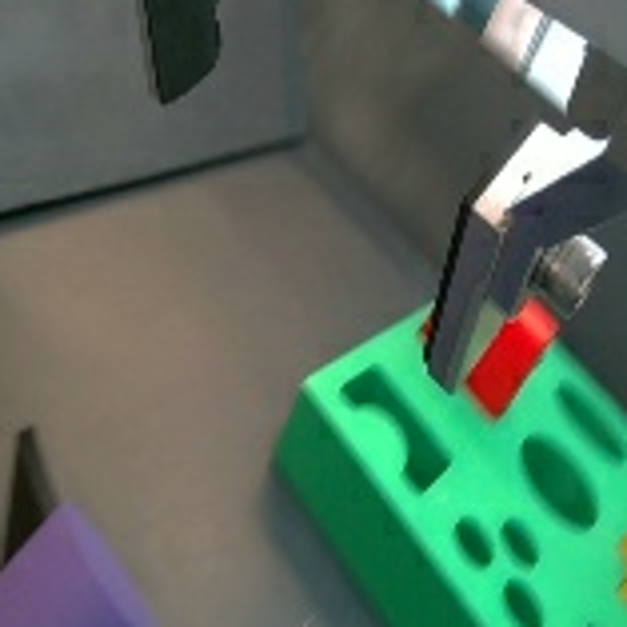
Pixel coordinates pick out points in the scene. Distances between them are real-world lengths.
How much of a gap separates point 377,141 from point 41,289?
1.116ft

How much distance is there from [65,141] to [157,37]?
30.2cm

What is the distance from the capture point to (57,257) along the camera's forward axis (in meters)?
0.387

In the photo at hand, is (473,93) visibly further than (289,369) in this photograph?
Yes

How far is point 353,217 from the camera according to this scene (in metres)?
0.579

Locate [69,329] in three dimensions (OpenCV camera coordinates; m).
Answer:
(-0.143, 0.007, 0.357)

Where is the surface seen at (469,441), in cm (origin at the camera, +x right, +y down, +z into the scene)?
(9.1, 5.6, 37.2)

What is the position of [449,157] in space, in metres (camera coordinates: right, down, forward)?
(0.121, -0.105, 0.564)

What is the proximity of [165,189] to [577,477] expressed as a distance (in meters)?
0.328

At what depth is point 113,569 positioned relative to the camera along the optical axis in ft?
0.645

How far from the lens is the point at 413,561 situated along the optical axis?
313 mm

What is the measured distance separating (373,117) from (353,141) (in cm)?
2.6

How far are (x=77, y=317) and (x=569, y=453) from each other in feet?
1.030

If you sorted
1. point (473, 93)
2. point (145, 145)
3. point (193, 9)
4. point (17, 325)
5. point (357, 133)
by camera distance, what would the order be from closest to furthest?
point (193, 9) → point (17, 325) → point (145, 145) → point (473, 93) → point (357, 133)

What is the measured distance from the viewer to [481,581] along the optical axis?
309 mm

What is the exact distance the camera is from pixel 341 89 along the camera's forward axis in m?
0.611

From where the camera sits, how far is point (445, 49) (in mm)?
559

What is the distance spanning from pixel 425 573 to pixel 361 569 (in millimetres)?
40

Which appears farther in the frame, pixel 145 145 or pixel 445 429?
pixel 145 145

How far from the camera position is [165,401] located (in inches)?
14.09

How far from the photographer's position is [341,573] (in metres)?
0.341

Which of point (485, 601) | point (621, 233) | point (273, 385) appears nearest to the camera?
point (485, 601)
